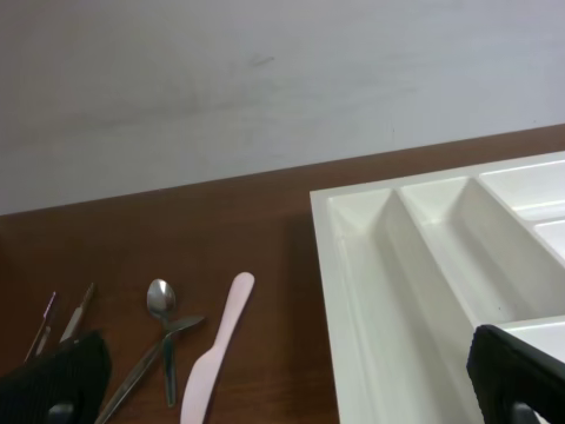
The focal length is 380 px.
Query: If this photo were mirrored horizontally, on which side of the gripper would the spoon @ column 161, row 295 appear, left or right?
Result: right
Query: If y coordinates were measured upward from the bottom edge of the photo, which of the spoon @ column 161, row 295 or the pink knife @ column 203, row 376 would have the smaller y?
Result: the pink knife
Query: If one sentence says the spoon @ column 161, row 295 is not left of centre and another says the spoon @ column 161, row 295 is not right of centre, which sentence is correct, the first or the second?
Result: the second
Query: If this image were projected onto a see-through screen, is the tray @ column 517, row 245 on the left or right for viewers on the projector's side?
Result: right
